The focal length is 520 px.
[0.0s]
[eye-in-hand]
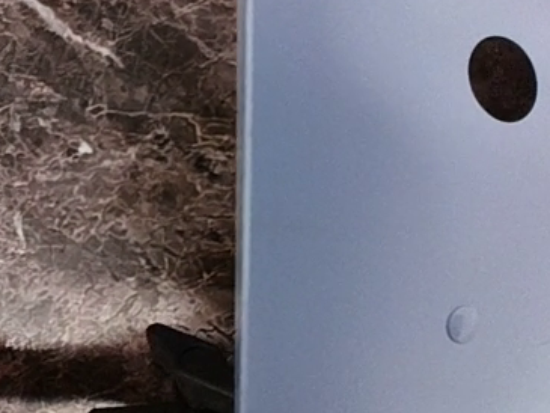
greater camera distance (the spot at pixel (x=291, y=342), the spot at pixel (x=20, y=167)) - the spot at pixel (x=20, y=167)
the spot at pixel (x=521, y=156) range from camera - 11.0 cm
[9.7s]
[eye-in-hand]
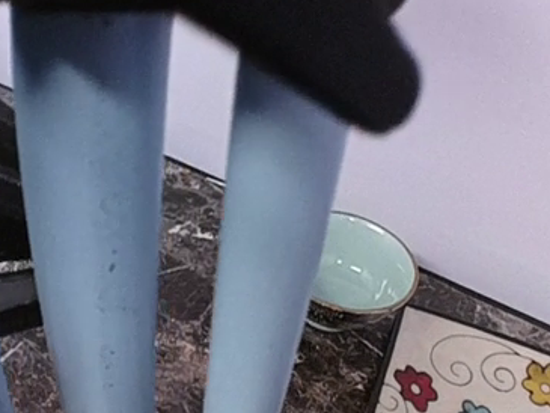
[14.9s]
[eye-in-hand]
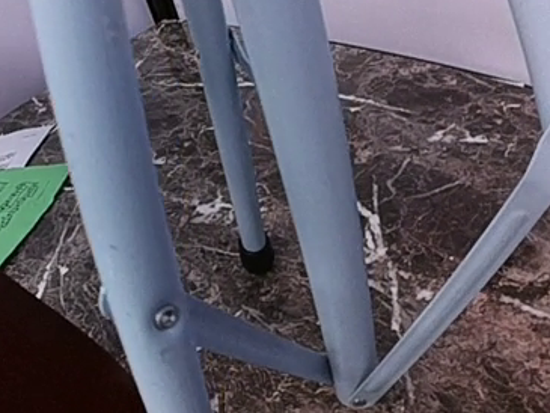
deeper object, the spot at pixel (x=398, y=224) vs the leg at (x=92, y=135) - the spot at pixel (x=398, y=224)
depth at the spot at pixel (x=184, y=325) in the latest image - 8.9 cm
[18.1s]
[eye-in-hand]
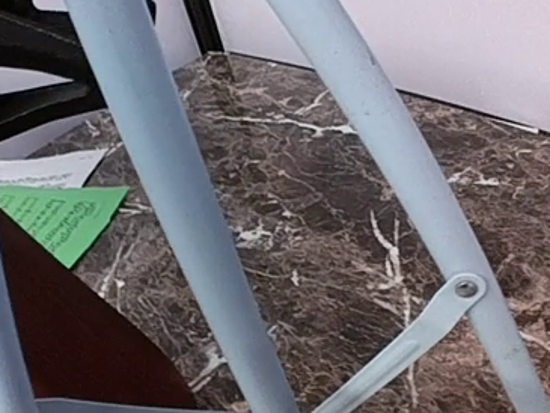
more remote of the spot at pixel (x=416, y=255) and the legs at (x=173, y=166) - the spot at pixel (x=416, y=255)
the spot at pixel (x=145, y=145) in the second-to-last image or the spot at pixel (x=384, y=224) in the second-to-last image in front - the spot at pixel (x=145, y=145) in the second-to-last image
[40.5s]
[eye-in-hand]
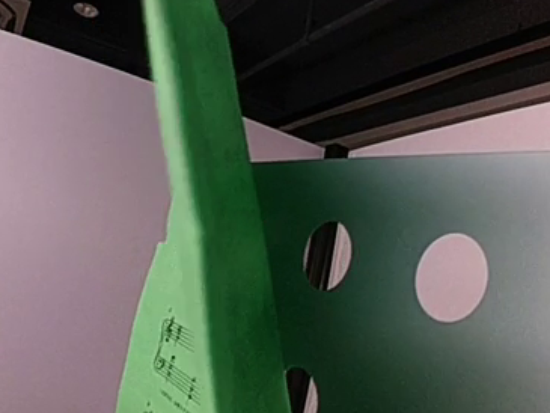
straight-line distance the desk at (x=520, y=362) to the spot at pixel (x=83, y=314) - 62.6 cm
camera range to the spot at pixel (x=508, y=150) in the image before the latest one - 41.4 cm
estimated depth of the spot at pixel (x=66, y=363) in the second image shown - 7.4 cm
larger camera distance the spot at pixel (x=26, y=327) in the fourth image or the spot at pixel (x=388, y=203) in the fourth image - the spot at pixel (x=388, y=203) in the fourth image
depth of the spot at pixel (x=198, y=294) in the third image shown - 29.7 cm
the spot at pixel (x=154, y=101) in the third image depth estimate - 50.6 cm
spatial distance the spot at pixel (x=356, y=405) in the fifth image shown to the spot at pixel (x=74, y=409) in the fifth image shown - 61.3 cm
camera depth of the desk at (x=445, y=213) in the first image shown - 10.5 cm
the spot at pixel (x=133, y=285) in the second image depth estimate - 6.7 cm
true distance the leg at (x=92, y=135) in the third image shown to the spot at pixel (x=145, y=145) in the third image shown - 0.8 cm
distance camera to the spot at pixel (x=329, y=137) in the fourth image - 49.5 cm
